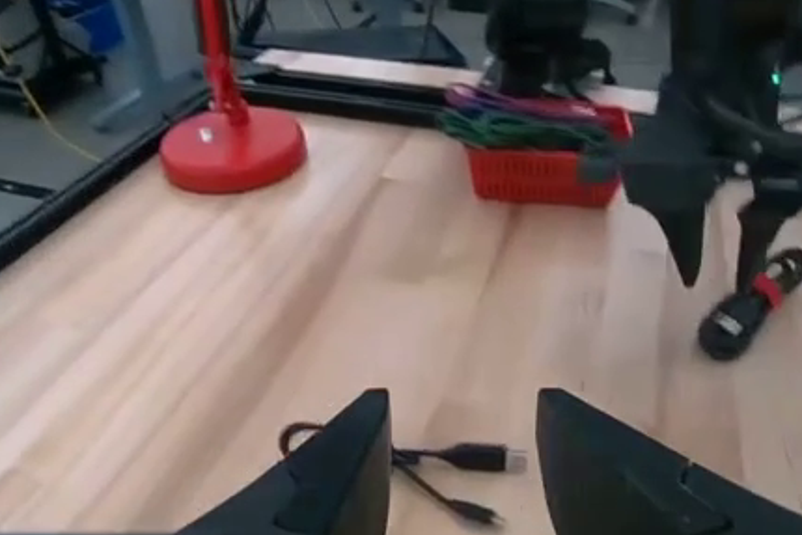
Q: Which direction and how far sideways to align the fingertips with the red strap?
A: 25.1 centimeters to the right.
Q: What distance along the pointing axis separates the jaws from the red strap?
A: About 31.9 centimeters.
